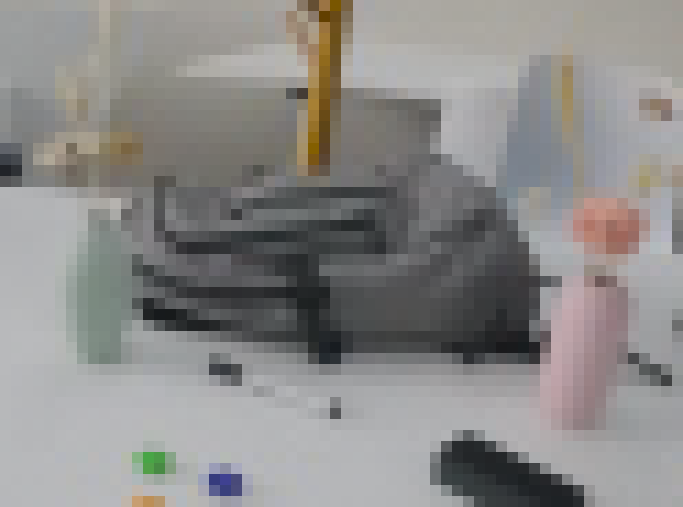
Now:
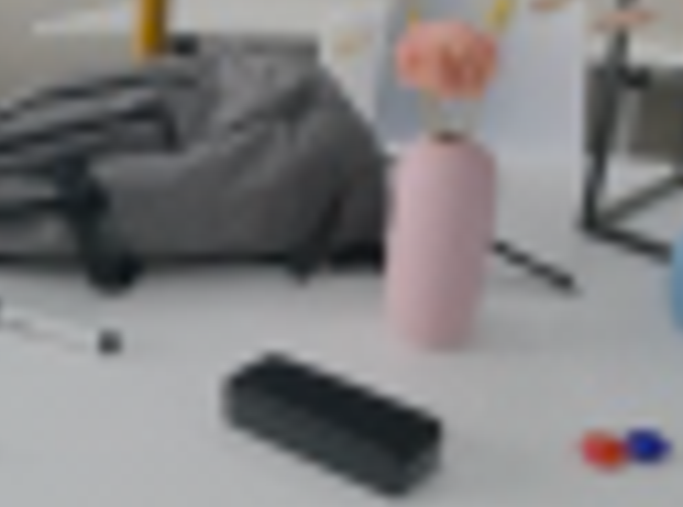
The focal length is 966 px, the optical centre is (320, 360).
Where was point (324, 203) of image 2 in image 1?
[493, 308]
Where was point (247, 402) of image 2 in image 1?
[452, 469]
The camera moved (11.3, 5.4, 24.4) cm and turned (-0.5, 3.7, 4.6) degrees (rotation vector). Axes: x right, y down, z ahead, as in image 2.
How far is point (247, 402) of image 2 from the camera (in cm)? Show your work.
In image 1: (452, 469)
Lens distortion: small
Without the rotation = (452, 469) rotated by (0.5, -3.7, -4.6) degrees = (397, 451)
Parallax in x = 397 - 247 = 150 px
Pixels from centre = 397 - 320 = 77 px
Depth = (focal length * move right - pixels from centre * move ahead) / parallax = (966 * 11.3 - 77 * 24.4) / 150 = (10915.8 - 1878.8) / 150 = 9037 / 150 = 60.2 cm
